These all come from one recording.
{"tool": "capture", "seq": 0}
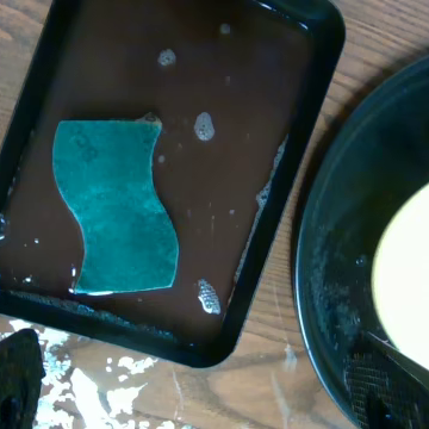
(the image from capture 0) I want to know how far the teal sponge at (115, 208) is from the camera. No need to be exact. It's roughly 28 cm from the lens.
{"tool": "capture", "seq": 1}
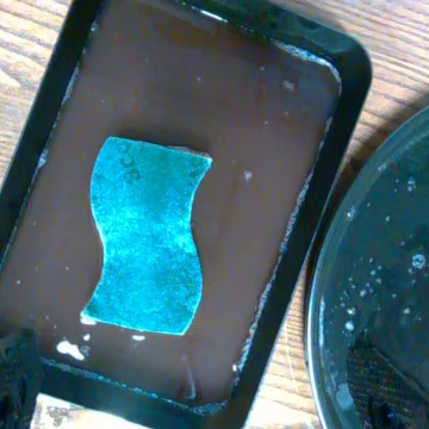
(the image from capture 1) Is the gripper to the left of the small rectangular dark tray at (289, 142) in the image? Yep.
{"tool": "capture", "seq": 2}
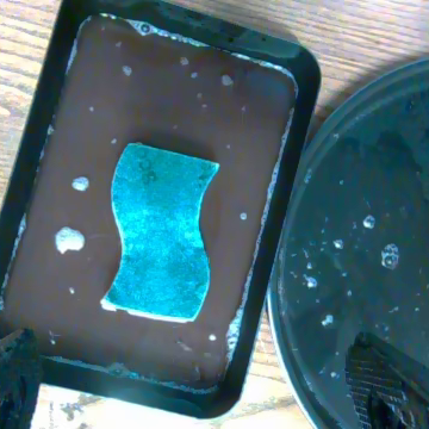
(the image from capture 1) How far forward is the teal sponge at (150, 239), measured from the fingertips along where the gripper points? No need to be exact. About 16 cm along the axis.
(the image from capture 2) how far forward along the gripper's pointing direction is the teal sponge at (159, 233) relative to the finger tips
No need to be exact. About 18 cm along the axis.
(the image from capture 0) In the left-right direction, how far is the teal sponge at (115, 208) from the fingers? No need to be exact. For the teal sponge at (115, 208): 6 cm left.
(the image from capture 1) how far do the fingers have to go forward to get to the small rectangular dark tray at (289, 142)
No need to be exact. That'd be 19 cm.
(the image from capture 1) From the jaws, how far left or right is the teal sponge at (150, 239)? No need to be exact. 3 cm left, more or less.
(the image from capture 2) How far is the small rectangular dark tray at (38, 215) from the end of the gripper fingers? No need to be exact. 22 cm away.
